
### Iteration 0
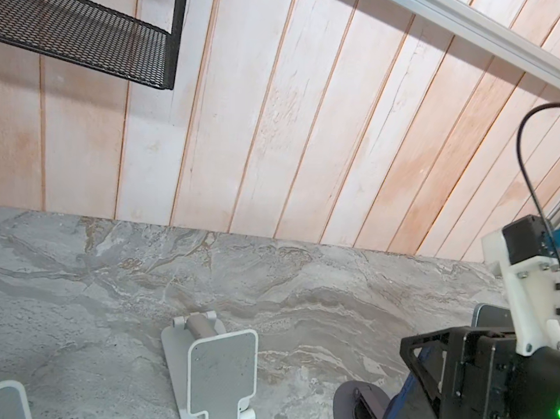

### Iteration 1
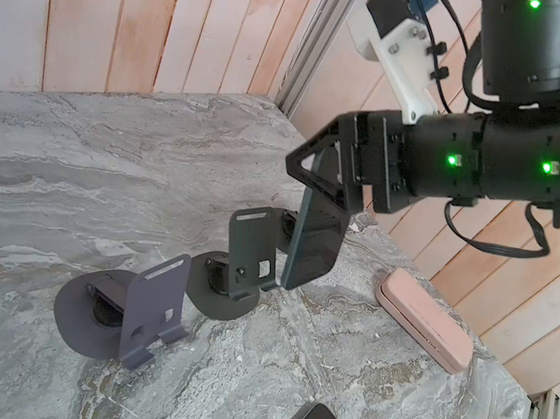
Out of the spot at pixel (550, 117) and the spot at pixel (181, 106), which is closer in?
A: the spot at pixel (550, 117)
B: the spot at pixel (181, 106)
A
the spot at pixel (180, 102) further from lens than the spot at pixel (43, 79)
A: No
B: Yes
B
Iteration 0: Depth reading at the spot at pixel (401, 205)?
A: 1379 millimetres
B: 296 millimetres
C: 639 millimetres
C
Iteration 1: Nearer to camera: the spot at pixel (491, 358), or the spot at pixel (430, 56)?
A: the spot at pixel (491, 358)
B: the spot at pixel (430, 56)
B
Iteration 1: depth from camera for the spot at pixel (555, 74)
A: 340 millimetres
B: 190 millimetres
B
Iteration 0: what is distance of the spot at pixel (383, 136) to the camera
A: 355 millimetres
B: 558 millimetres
B
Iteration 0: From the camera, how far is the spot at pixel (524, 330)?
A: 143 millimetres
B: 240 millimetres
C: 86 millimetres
B
